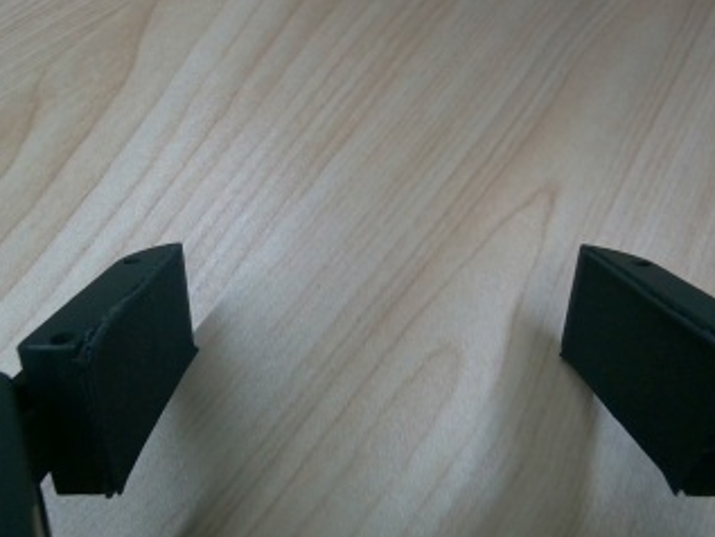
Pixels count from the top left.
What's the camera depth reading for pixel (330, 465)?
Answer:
Pixel (330, 465) sits about 92 mm away.
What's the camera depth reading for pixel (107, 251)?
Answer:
Pixel (107, 251) sits about 110 mm away.
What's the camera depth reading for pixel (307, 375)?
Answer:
Pixel (307, 375) sits about 99 mm away.
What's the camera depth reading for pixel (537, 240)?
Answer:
Pixel (537, 240) sits about 115 mm away.
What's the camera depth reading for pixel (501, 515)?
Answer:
Pixel (501, 515) sits about 89 mm away.
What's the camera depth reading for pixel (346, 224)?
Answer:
Pixel (346, 224) sits about 115 mm away.
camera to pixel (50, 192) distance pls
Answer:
Estimated at 116 mm.
